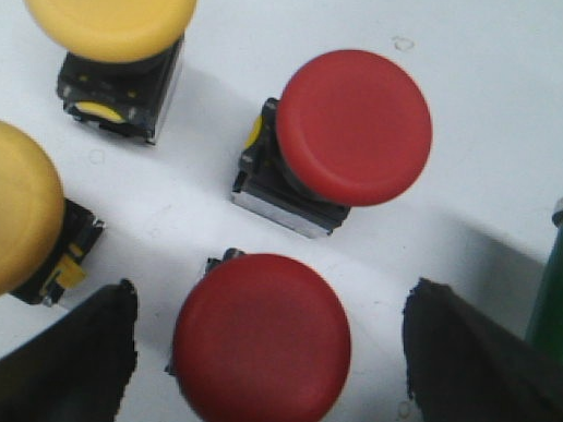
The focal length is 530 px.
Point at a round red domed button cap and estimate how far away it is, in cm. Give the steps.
Location: (263, 345)
Edges: (174, 347), (349, 347)
Apparent size = 349 - 174 = 175 px
Physical size: about 3.8 cm
Depth = focal length * physical size / apparent size = 530 * 3.8 / 175 = 11.5 cm
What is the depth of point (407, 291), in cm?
20.1
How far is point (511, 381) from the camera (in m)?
0.081
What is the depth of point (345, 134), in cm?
12.5
